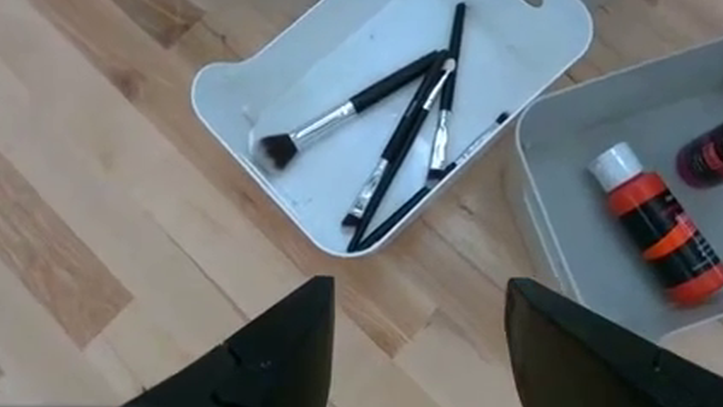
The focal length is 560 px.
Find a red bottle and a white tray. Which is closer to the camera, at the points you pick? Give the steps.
Red bottle: at (648, 211), depth ~ 32.4 cm
White tray: at (378, 23), depth ~ 38.8 cm
Comparison: 32.4 < 38.8
Closer: red bottle
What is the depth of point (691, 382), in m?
0.065
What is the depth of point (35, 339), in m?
0.356
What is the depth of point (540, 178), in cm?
35.9
